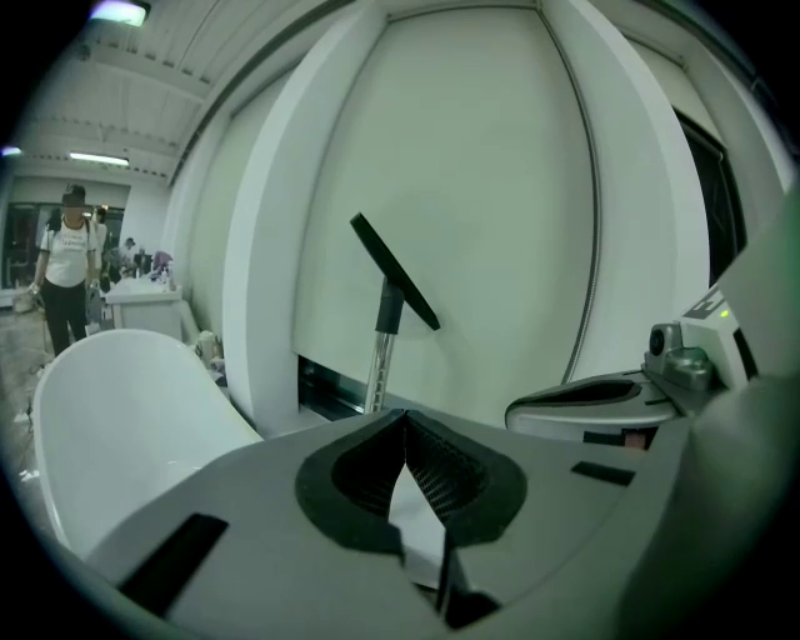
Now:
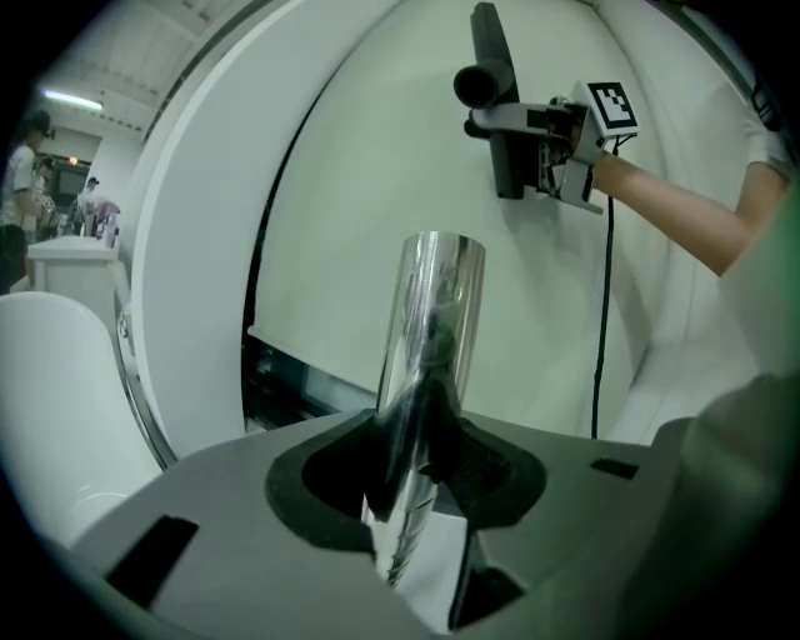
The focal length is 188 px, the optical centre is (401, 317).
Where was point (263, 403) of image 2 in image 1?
[310, 393]
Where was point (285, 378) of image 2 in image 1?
[324, 377]
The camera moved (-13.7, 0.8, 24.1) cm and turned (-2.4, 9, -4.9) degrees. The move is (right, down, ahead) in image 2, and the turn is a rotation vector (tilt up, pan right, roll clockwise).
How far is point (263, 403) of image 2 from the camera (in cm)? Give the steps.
In image 1: (310, 393)
Lens distortion: too large to triangulate
Estimated depth ~ 47.8 cm
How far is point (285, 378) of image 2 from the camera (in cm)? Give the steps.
In image 1: (324, 377)
Lens distortion: too large to triangulate
Estimated depth ~ 57.8 cm
